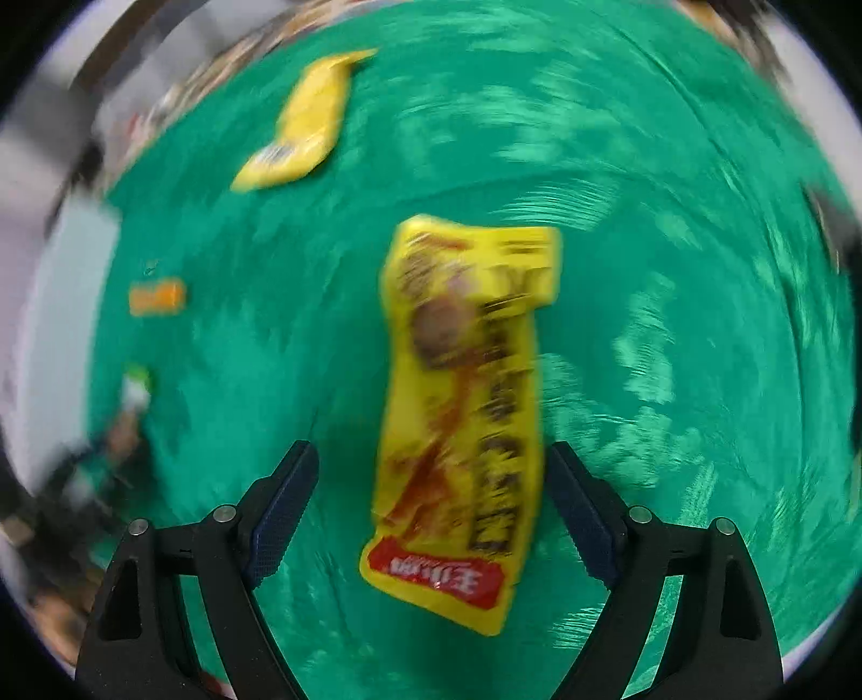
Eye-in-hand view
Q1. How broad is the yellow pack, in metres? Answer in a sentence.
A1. I'd put it at 0.063 m.

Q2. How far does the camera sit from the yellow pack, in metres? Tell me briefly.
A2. Close to 0.125 m.

